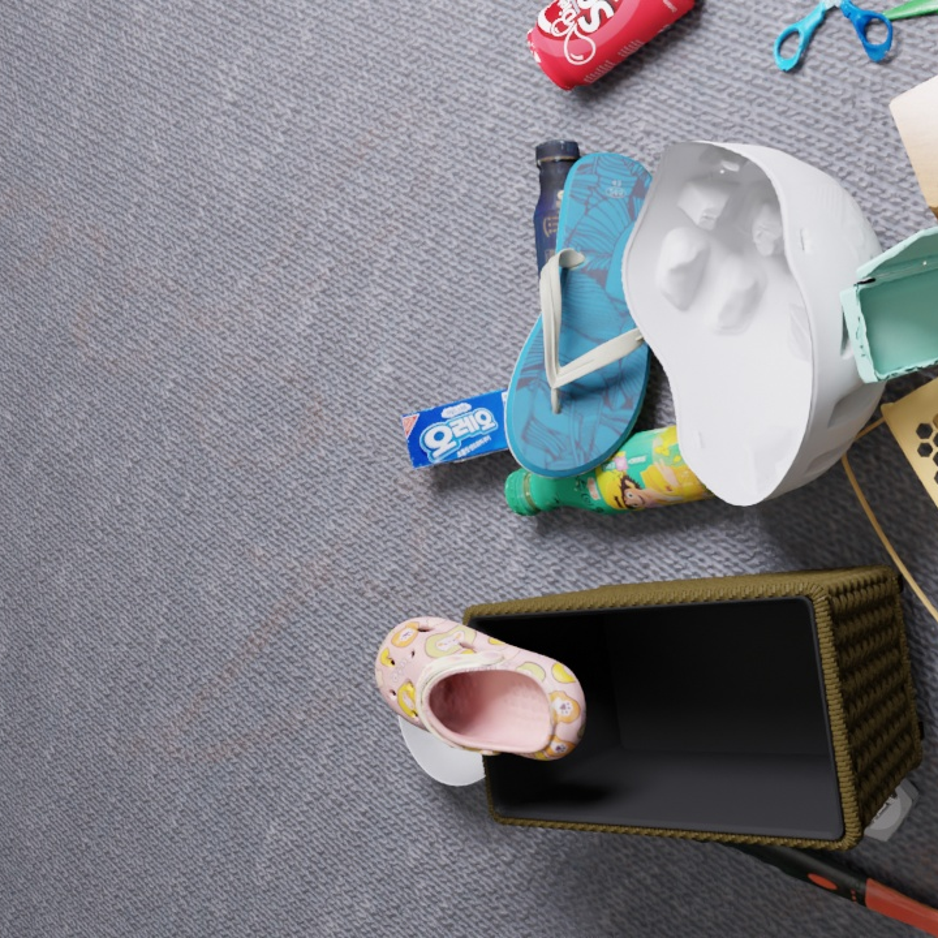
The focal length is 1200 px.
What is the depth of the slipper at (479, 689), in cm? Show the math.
Opposite edges: (377, 653), (583, 732)
Actual size across the line of sight ≈ 16.6 cm
Apparent size = sqrt((583 - 377)^2 + (732 - 653)^2) = 221 px
Depth = focal length * actual size / apparent size = 1200 * 16.6 / 221 = 90.1 cm
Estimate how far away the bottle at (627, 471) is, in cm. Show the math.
Opposite edges: (505, 500), (686, 463)
Actual size across the line of sight ≈ 16.5 cm
Apparent size = sqrt((686 - 505)^2 + (500 - 463)^2) = 185 px
Depth = focal length * actual size / apparent size = 1200 * 16.5 / 185 = 107.0 cm
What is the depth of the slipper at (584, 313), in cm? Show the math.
Opposite edges: (639, 162), (553, 477)
Actual size across the line of sight ≈ 27.9 cm
Apparent size = sqrt((639 - 553)^2 + (477 - 162)^2) = 327 px
Depth = focal length * actual size / apparent size = 1200 * 27.9 / 327 = 102.4 cm
